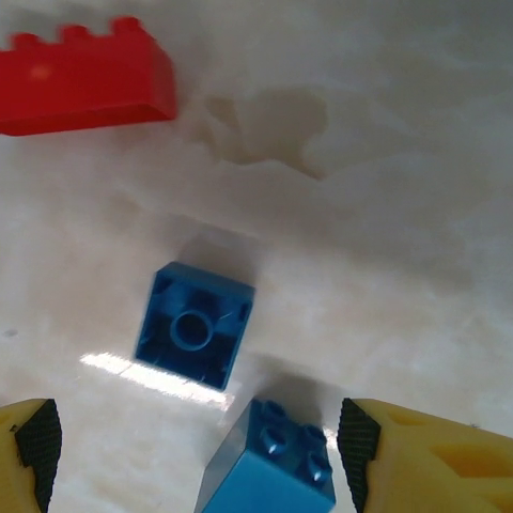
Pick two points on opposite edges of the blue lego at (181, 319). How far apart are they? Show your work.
Real size ~ 3.1 cm
Opposite edges: (148, 309), (240, 339)
Apparent size = sqrt((240 - 148)**2 + (339 - 309)**2) = 97 px
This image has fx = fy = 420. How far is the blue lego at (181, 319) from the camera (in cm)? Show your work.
Distance from the camera = focal length * real size / apparent size = 420 * 3.1 / 97 = 13.4 cm
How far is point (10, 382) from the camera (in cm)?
17.6
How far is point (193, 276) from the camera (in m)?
0.136
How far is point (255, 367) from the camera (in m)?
0.155
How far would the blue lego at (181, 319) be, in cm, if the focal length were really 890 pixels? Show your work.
Distance from the camera = focal length * real size / apparent size = 890 * 3.1 / 97 = 28.4 cm
